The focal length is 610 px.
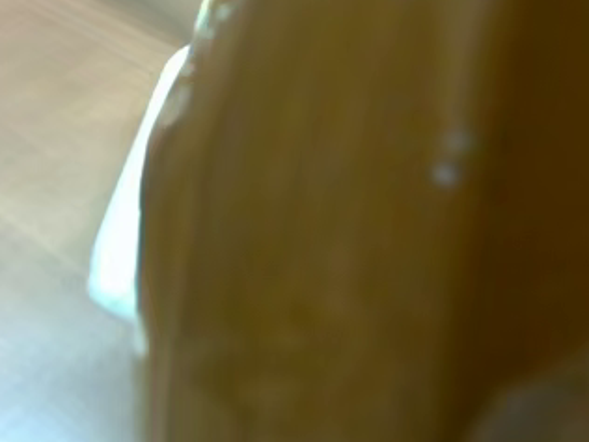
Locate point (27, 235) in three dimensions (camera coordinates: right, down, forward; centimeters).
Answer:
(-13.7, 0.8, 30.3)

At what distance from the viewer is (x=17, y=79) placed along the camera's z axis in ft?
1.100

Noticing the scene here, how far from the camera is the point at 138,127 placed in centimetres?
34.5

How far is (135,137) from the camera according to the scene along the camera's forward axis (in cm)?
34.2

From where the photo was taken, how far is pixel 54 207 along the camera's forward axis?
313 millimetres

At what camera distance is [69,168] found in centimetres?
32.3

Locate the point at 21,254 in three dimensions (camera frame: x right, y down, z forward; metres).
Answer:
(-0.138, 0.017, 0.299)

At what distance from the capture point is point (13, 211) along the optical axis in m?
0.306

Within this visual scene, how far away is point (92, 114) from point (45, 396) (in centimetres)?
15.5

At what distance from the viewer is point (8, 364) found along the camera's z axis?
0.915 ft

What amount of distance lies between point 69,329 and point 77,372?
2.1 cm

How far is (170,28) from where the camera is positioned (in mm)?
370

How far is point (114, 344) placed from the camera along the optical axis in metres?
0.295

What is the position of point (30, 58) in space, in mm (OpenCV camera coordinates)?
(-155, -95, 342)
